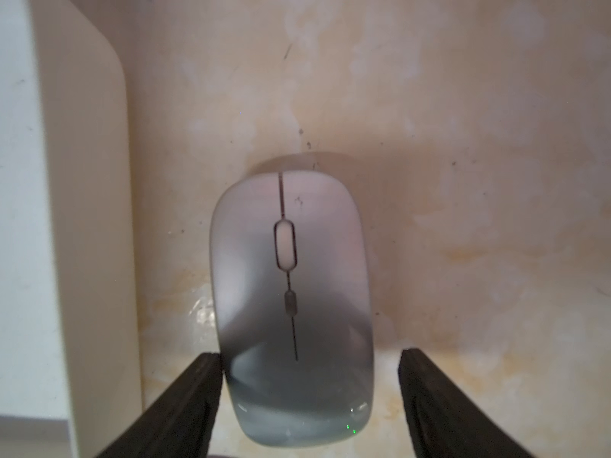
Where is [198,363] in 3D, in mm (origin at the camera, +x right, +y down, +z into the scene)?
(-35, 41, 85)

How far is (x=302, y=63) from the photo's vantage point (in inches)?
3.83

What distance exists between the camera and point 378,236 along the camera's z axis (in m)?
0.11

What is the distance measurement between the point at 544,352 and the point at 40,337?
0.734ft

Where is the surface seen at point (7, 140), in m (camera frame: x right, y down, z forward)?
(-0.110, -0.031, 0.094)

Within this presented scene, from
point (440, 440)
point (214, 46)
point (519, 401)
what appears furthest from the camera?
point (519, 401)

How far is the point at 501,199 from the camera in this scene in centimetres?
10.8

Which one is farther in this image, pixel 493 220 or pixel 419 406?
pixel 493 220

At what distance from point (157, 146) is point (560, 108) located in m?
0.16

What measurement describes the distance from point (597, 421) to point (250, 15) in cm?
23.2

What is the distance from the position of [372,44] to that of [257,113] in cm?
5.0

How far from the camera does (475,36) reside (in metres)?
0.10

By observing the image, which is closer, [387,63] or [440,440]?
[440,440]

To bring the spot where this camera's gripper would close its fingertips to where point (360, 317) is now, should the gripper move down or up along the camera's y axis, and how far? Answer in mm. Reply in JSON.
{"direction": "up", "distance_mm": 22}

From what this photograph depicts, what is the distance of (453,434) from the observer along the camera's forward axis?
0.06 m

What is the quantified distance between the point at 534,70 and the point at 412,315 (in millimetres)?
104

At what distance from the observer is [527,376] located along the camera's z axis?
0.399 ft

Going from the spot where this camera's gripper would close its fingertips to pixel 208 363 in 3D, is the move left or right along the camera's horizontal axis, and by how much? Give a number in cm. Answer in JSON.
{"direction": "left", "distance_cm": 3.3}

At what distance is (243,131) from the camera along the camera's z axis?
101 mm

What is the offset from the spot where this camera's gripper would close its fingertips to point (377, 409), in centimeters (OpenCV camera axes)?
(3.4, 3.0, 2.7)

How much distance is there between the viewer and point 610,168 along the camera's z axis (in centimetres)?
10.7

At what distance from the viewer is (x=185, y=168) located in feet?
0.34

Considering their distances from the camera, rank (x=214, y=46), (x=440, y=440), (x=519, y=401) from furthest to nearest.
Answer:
1. (x=519, y=401)
2. (x=214, y=46)
3. (x=440, y=440)

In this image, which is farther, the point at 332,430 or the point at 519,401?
the point at 519,401

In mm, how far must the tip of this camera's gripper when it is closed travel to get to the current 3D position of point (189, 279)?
60

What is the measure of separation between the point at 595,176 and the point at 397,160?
84 mm

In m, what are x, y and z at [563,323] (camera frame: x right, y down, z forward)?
(0.118, 0.041, 0.118)
